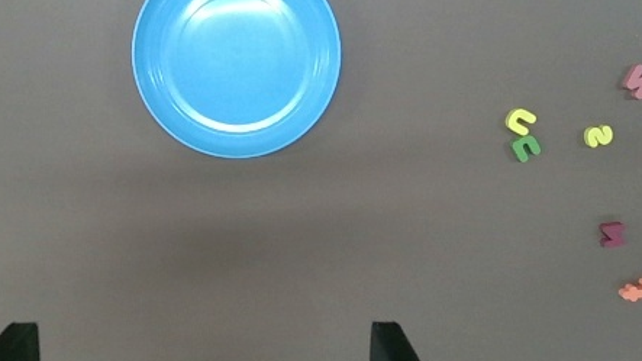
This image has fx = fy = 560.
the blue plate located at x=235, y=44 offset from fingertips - 0 cm right, 10 cm up and 39 cm forward.
